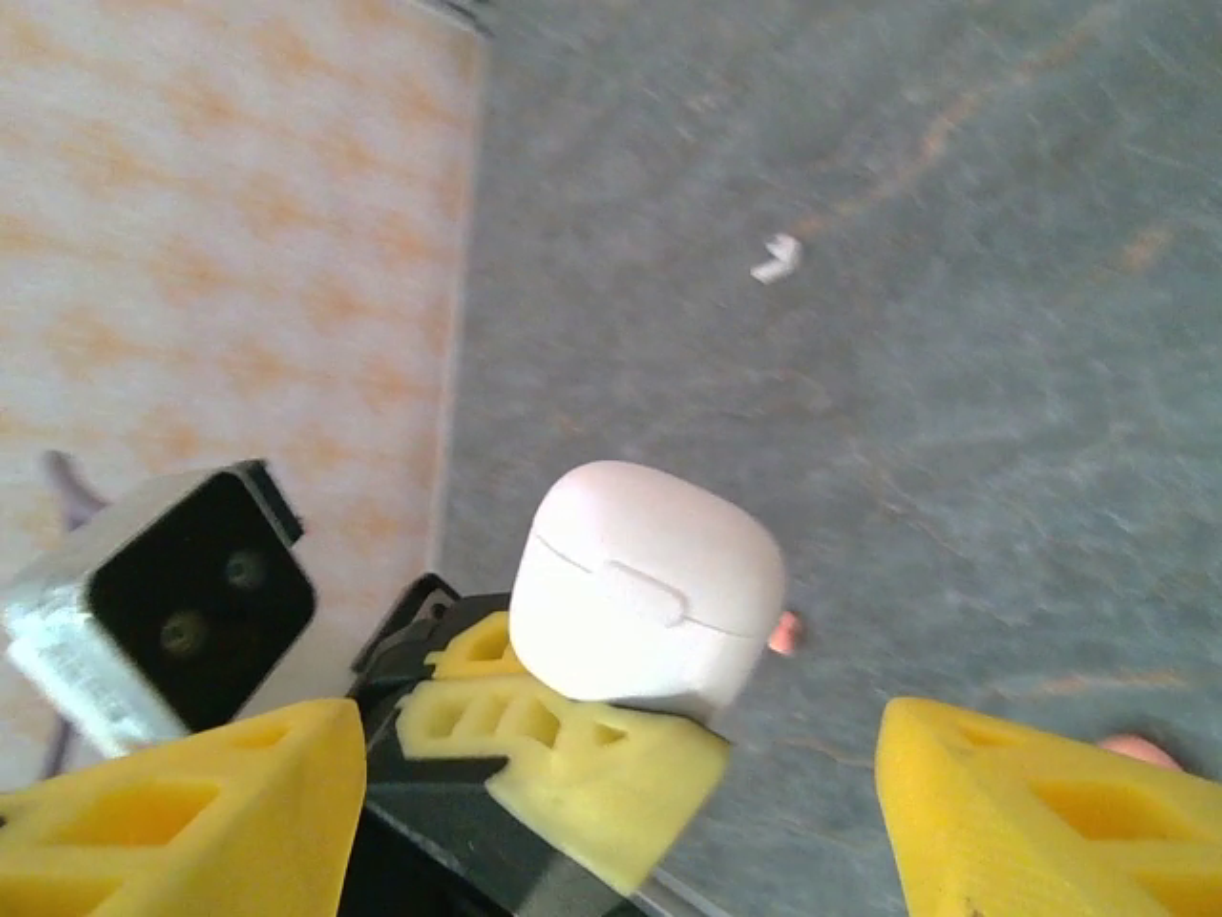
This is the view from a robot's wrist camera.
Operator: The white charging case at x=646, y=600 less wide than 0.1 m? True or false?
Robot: true
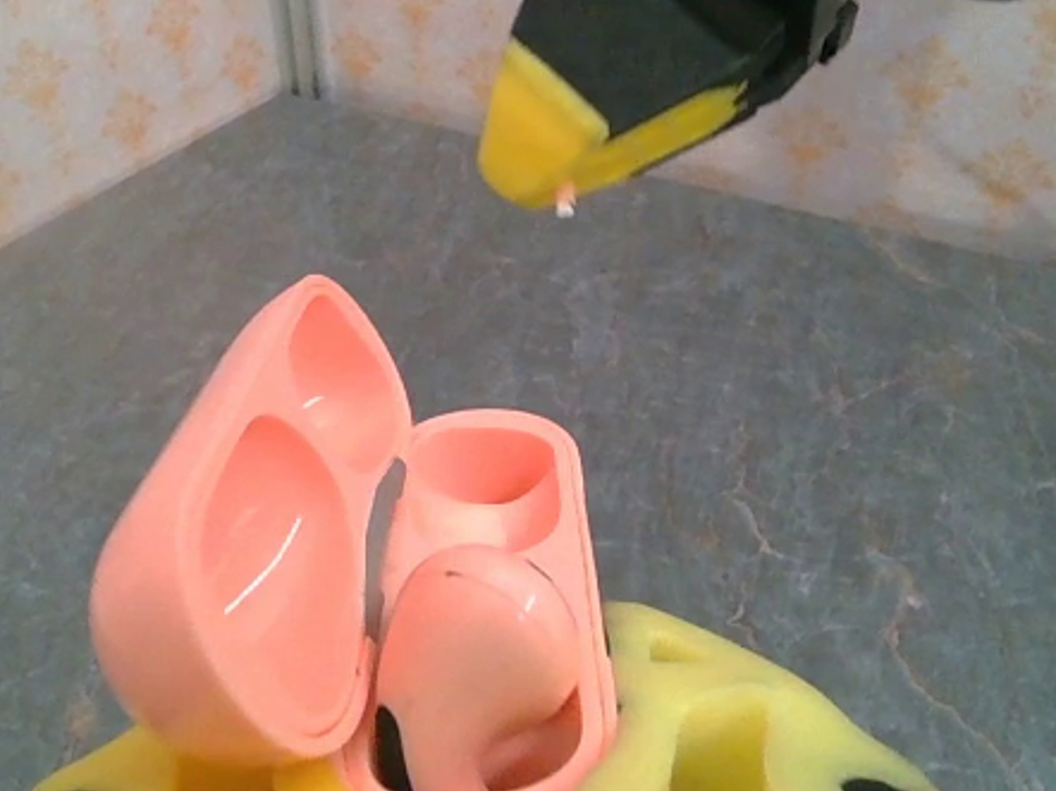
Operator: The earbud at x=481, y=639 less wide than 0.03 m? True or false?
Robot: true
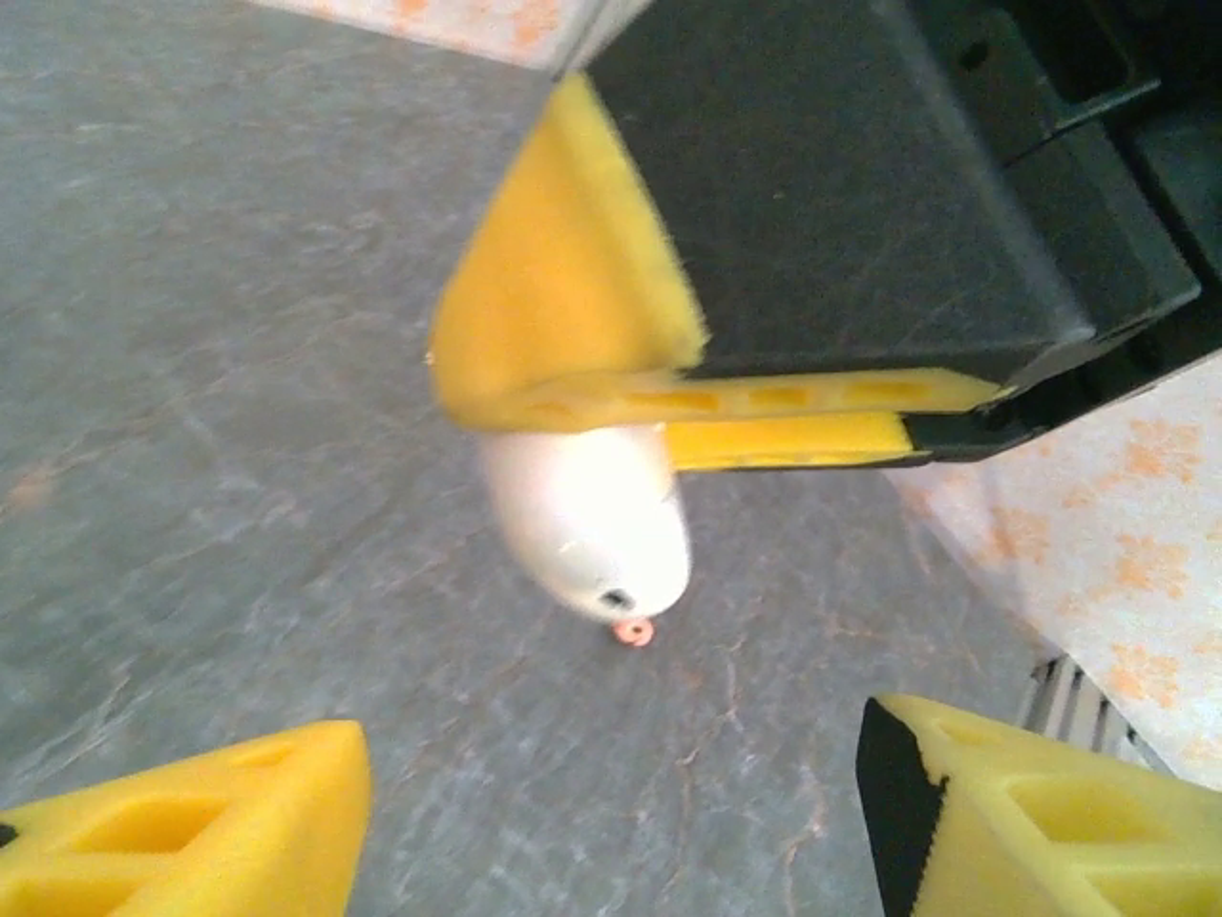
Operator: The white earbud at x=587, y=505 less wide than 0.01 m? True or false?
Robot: false
